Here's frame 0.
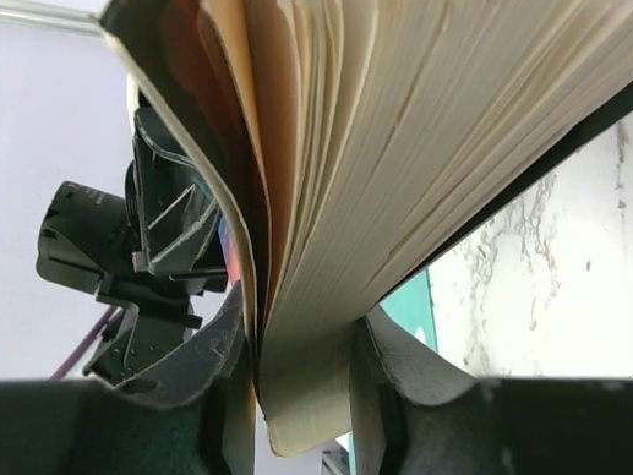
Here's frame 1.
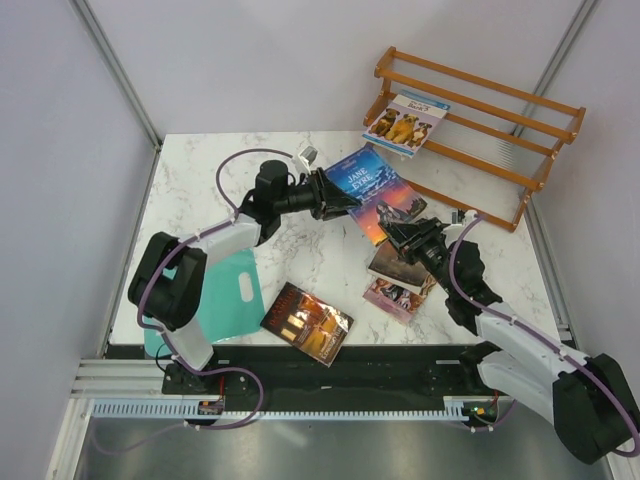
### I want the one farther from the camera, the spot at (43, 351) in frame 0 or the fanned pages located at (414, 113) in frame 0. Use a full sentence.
Of the spot at (43, 351) in frame 0 and the fanned pages located at (414, 113) in frame 0, the one sitting further away is the spot at (43, 351) in frame 0.

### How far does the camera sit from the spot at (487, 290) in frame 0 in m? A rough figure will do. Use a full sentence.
In camera coordinates, the spot at (487, 290) in frame 0 has a depth of 0.40 m.

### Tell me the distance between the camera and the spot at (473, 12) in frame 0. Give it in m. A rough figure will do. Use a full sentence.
The spot at (473, 12) in frame 0 is at a depth of 0.07 m.

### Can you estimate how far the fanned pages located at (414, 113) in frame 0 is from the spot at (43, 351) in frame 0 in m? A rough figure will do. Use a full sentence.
distance from the spot at (43, 351) in frame 0 to the fanned pages located at (414, 113) in frame 0 is roughly 0.84 m

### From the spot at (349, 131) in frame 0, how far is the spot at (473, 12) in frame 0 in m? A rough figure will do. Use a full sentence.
The segment joining the spot at (349, 131) in frame 0 and the spot at (473, 12) in frame 0 has a length of 0.03 m.

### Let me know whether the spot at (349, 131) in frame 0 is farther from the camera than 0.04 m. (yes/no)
Yes

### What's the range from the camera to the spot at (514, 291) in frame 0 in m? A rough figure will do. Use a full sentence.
The depth of the spot at (514, 291) in frame 0 is 0.37 m.

